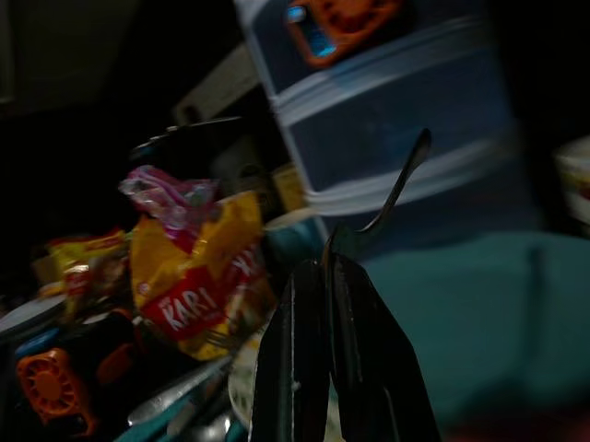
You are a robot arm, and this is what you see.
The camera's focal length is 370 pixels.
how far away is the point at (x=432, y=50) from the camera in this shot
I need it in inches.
approximately 13.6in
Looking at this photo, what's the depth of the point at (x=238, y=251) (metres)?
approximately 0.425m
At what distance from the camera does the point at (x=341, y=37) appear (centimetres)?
approximately 35.1cm
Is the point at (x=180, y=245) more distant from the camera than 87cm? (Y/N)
N
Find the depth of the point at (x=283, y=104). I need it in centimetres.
approximately 41.3cm
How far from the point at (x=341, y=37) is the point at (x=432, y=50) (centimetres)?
approximately 8.6cm
